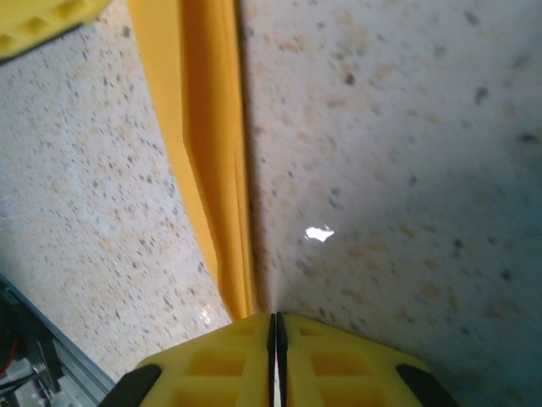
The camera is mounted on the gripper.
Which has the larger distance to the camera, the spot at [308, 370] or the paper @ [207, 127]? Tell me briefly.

The more distant is the paper @ [207, 127].

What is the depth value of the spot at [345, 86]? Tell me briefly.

The camera is 6.3 cm from the spot at [345, 86].

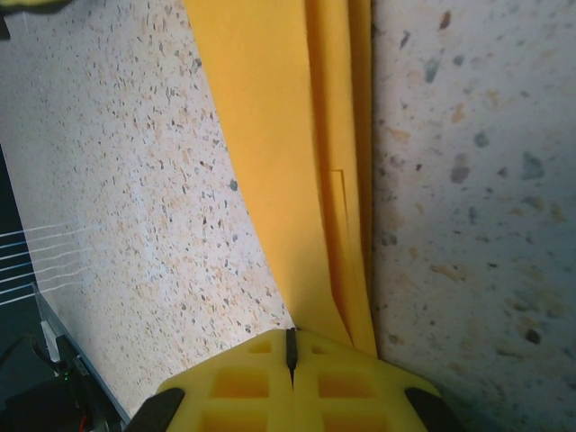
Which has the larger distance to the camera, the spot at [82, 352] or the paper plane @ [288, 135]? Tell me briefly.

The more distant is the spot at [82, 352].

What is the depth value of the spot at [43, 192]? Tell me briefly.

The camera is 32.9 cm from the spot at [43, 192].

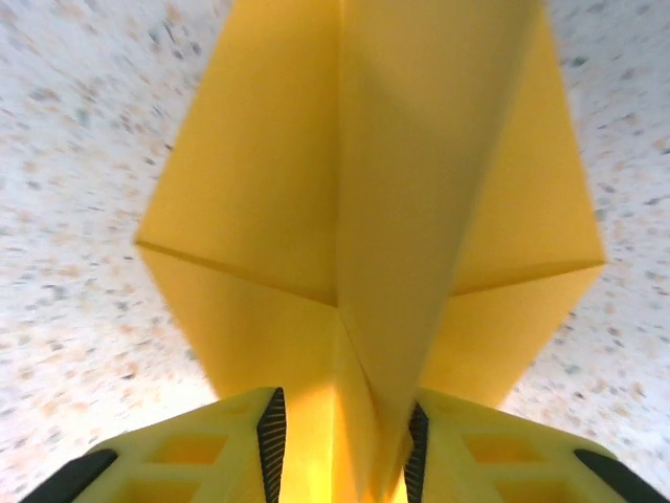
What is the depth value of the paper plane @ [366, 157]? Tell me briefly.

The camera is 9.2 cm from the paper plane @ [366, 157].

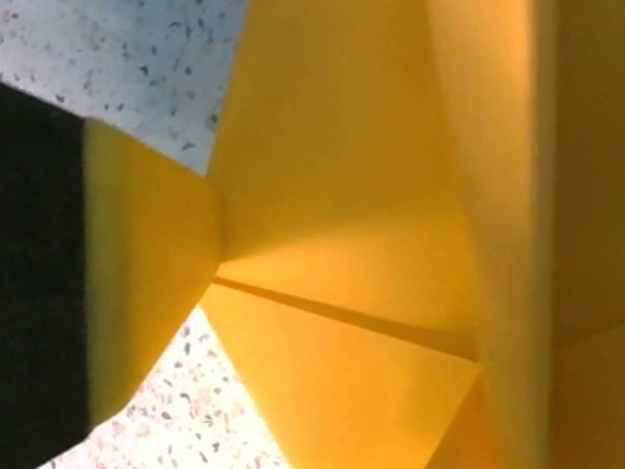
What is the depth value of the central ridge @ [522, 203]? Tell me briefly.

The camera is 9.8 cm from the central ridge @ [522, 203].

